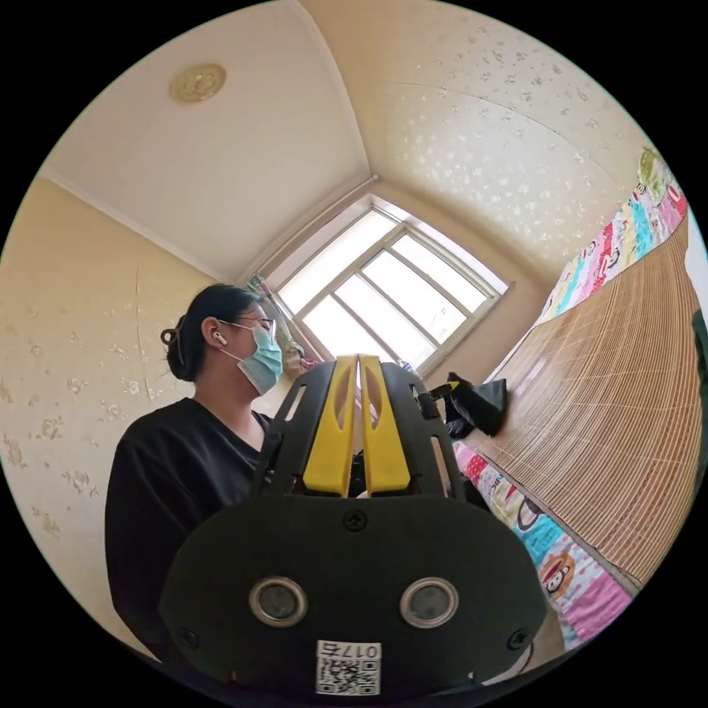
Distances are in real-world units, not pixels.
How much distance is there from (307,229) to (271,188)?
0.721 meters

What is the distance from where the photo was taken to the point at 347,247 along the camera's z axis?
240.2 centimetres

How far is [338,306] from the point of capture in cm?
226.6

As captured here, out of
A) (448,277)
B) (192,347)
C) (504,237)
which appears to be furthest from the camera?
(448,277)

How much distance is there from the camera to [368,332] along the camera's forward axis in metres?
2.104

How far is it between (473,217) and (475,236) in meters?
0.202

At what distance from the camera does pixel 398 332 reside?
79.92 inches

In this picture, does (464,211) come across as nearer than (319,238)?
Yes

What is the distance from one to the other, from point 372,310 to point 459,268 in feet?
3.562

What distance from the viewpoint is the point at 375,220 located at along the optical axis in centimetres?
236.6

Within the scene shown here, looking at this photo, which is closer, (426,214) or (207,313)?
(207,313)

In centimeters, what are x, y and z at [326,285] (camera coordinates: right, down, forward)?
(-27.0, -89.7, 234.1)

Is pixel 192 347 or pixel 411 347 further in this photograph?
pixel 411 347

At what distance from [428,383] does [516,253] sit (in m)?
1.590

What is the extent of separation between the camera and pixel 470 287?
1.909 m

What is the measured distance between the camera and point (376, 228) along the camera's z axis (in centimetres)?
233.7

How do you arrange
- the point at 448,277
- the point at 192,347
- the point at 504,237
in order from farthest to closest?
the point at 448,277 → the point at 504,237 → the point at 192,347

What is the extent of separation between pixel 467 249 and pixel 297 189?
6.561 feet

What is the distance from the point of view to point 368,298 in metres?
2.188

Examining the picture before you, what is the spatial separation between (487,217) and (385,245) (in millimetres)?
1206

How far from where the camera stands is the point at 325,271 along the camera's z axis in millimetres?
2429

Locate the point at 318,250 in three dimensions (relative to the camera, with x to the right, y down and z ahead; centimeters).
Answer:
(-41.2, -147.9, 250.4)

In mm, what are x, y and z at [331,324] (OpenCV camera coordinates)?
(-194, -405, 2252)
